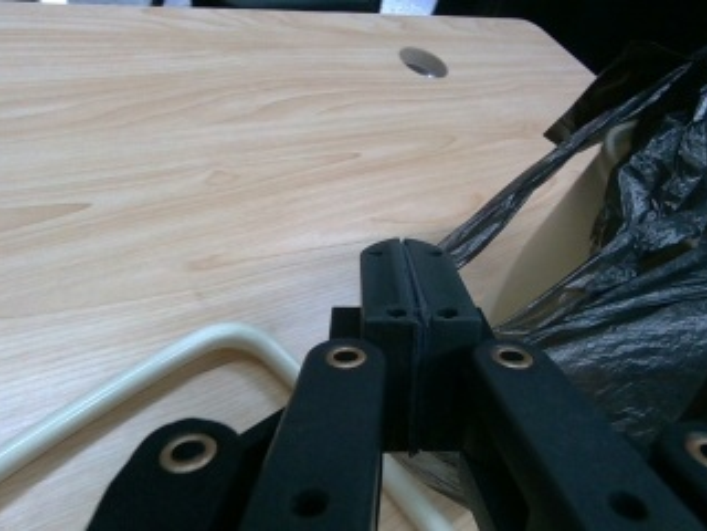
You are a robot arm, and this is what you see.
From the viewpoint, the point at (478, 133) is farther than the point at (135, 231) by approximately sixteen centimetres.
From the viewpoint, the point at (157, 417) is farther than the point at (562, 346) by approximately six centimetres.
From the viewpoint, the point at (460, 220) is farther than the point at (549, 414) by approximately twenty-seven centimetres.
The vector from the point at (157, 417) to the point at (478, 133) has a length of thirty-three centimetres.
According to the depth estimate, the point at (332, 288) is twenty-six centimetres from the camera.
